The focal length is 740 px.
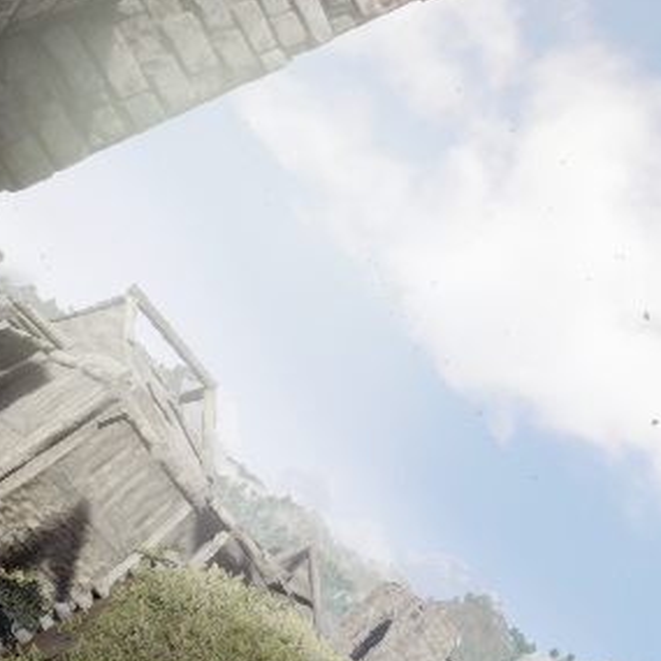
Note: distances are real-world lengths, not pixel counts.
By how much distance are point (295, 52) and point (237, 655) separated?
23.0 feet

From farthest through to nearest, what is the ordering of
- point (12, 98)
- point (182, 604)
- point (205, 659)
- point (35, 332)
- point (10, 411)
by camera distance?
point (35, 332) > point (10, 411) > point (182, 604) > point (205, 659) > point (12, 98)

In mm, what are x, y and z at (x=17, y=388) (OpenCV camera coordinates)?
(-9474, 1570, 25332)

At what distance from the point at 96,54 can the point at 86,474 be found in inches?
673

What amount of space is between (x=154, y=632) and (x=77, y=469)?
1402cm

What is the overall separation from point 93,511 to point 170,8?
17898 millimetres

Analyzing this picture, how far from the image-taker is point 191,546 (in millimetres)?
25660

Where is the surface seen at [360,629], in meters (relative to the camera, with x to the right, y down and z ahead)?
(1.93, 15.11, 40.57)

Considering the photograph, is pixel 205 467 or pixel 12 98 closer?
pixel 12 98

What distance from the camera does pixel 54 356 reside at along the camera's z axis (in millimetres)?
26430

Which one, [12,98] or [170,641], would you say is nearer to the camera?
[12,98]

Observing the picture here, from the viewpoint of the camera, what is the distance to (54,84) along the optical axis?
7.91m

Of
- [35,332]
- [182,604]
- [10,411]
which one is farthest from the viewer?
[35,332]

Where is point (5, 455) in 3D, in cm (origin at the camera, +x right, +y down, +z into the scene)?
(-819, 305, 2142)

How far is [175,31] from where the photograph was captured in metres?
8.34

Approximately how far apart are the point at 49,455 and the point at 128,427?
3.27m

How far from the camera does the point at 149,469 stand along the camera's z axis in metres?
24.3

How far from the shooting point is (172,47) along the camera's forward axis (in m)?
8.38

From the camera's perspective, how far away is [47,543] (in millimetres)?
22687

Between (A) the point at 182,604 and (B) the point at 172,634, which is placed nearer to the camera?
(B) the point at 172,634

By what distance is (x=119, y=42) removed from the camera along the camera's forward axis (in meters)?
8.08

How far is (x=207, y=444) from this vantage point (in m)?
27.1

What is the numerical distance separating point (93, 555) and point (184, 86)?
18.3 meters
